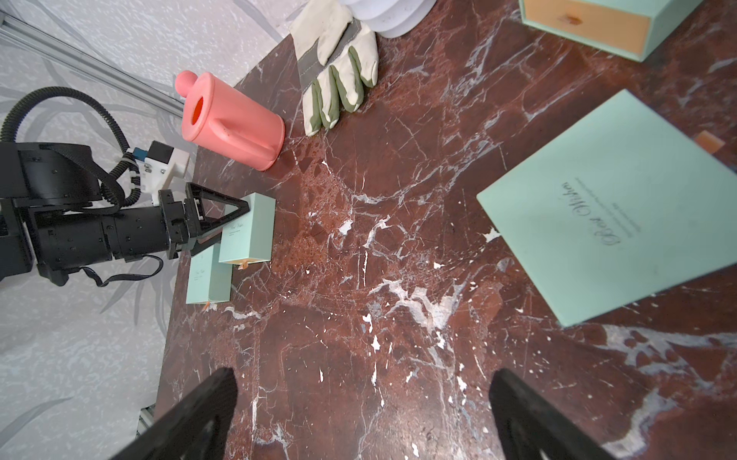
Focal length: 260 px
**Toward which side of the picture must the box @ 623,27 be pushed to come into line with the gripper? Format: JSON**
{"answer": "left"}

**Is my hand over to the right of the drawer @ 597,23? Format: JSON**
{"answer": false}

